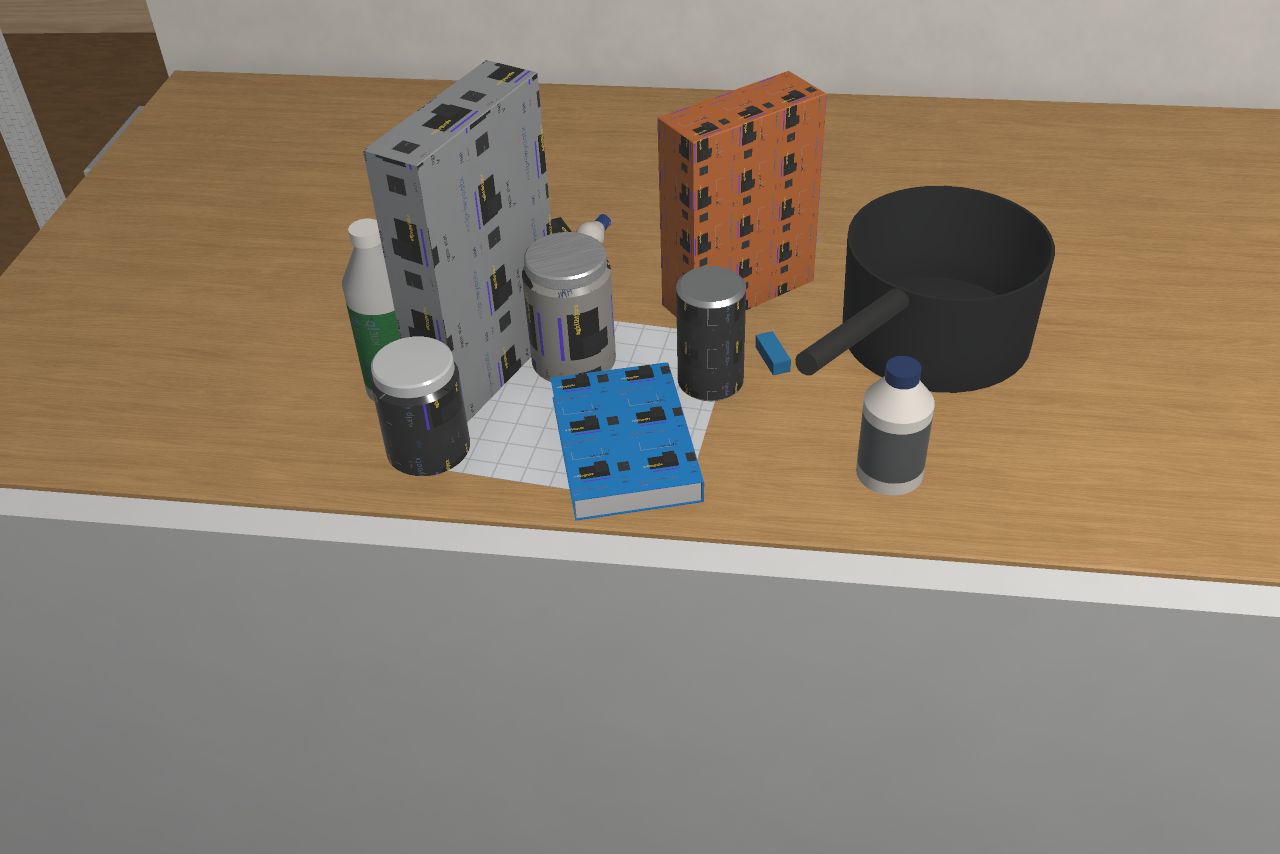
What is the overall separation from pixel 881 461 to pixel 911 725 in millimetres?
448

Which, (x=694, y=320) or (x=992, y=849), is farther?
(x=694, y=320)

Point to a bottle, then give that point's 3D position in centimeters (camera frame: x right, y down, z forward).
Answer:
[895,429], at (22.2, 0.2, 112.5)

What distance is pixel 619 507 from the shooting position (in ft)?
3.83

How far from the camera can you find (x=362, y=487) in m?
1.21

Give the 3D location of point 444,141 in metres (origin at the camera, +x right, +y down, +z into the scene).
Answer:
(-0.165, -0.241, 1.093)

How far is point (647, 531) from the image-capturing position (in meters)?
1.16

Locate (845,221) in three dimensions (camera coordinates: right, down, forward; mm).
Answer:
(239, -239, 1510)

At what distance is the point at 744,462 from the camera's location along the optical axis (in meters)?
1.22

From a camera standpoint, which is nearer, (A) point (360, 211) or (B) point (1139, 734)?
(B) point (1139, 734)

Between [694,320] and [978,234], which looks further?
[978,234]

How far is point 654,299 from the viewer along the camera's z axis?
1410mm

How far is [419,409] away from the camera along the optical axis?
1.15m

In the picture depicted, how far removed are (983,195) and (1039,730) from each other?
751 mm

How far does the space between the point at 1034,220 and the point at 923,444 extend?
0.31 meters

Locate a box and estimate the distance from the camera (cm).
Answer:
[465,220], 115.4 cm

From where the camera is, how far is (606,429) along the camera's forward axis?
1.22m

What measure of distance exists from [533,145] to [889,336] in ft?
1.27

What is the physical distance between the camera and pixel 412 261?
3.754 ft
